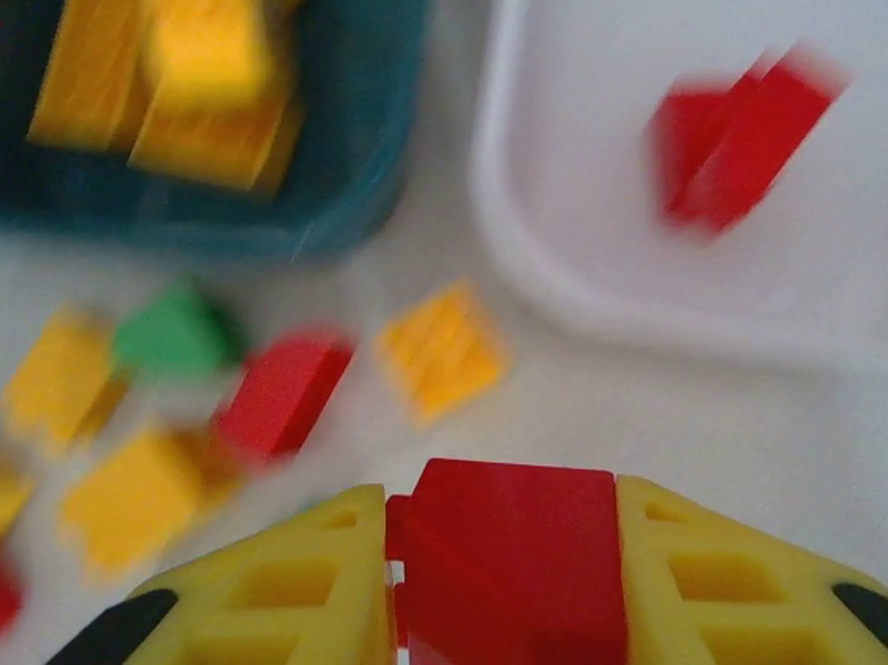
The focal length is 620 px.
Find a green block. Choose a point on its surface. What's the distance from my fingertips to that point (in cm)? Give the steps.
Where the fingertips would meet: pixel (498, 522), depth ≈ 9.3 cm
Green block: pixel (182, 334), depth ≈ 20.1 cm
Ahead = object depth - fingertip depth = 20.1 - 9.3 = 10.8 cm
Right of the fingertips ≈ -10.1 cm
Down from the fingertips ≈ -2.0 cm
Distance = sqrt(ahead^2 + right^2 + down^2) = sqrt(10.8^2 + (-10.1)^2 + (-2.0)^2) = 14.9 cm
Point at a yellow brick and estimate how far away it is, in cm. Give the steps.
Location: (65, 389)
Edge pixels: (27, 357), (110, 411)
Apparent size = sqrt((110 - 27)^2 + (411 - 357)^2) = 99 px
Real size ≈ 3.4 cm
Depth = focal length * real size / apparent size = 620 * 3.4 / 99 = 21.3 cm
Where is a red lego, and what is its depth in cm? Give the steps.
Location: (266, 424)
Edge pixels: (242, 455), (320, 332)
Apparent size = sqrt((320 - 242)^2 + (455 - 332)^2) = 146 px
Real size ≈ 4.5 cm
Depth = focal length * real size / apparent size = 620 * 4.5 / 146 = 19.1 cm
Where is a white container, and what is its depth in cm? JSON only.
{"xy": [866, 262], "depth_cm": 22.7}
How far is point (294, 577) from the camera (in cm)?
7.1
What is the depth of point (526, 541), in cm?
7.5
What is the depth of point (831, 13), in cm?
24.5
